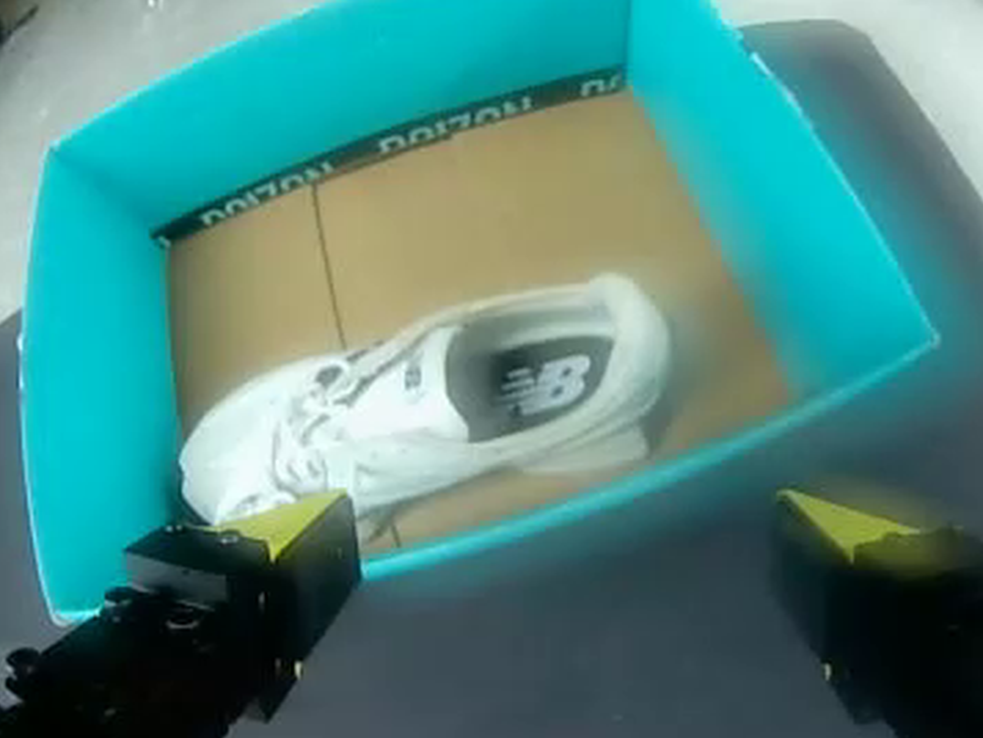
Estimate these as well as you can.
**the boxed sneaker, width
Answer in inches.**
approximately 2.9in

